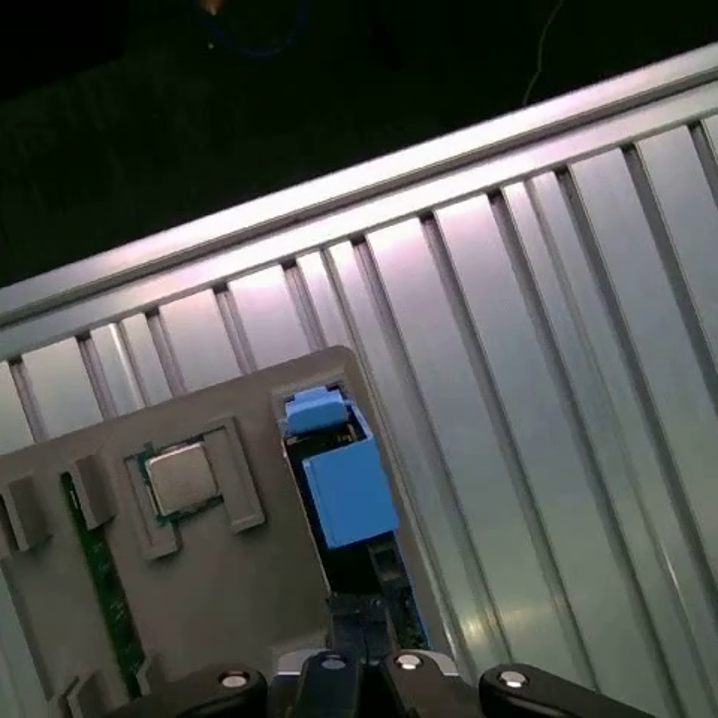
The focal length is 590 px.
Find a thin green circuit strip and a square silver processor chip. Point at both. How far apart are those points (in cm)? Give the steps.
Thin green circuit strip: at (115, 612), depth ~ 29.6 cm
Square silver processor chip: at (181, 477), depth ~ 30.4 cm
Gap across the image ~ 7.4 cm
Depth gap = 30.4 - 29.6 = 0.8 cm
Distance = sqrt(gap across the image**2 + depth gap**2) = sqrt(7.4**2 + 0.8**2) = 7.4 cm
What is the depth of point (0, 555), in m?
0.289
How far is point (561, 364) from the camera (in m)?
0.325
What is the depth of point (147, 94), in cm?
115.6
